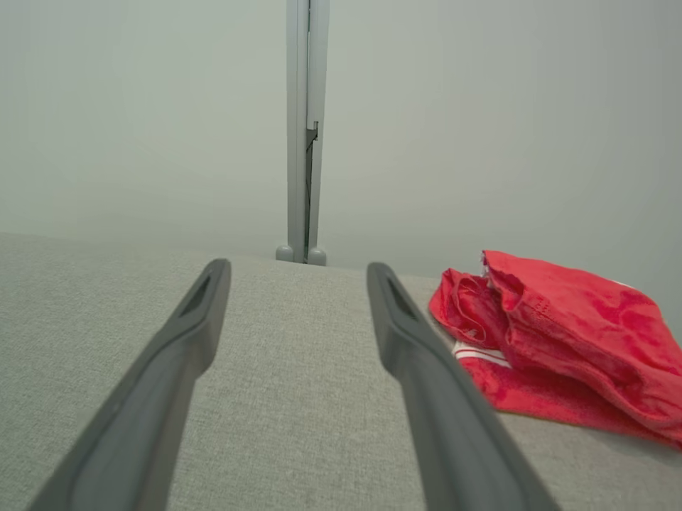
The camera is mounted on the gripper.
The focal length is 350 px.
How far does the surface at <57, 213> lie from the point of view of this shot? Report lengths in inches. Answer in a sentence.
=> The distance from the camera to the surface at <57, 213> is 30.5 inches.
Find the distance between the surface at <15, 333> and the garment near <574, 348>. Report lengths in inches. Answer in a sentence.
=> The Euclidean distance from the surface at <15, 333> to the garment near <574, 348> measures 17.5 inches.
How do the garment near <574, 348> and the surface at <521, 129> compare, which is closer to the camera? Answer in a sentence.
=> For the garment near <574, 348> versus the surface at <521, 129>, closer to the camera is the garment near <574, 348>.
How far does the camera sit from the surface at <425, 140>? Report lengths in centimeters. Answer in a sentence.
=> The surface at <425, 140> appears at a camera distance of 62.1 centimeters.
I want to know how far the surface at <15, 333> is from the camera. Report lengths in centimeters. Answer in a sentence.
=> The surface at <15, 333> has a depth from the camera of 27.3 centimeters.
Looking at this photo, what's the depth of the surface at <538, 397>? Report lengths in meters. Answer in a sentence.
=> From where the picture was taken, the surface at <538, 397> is about 0.269 meters away.
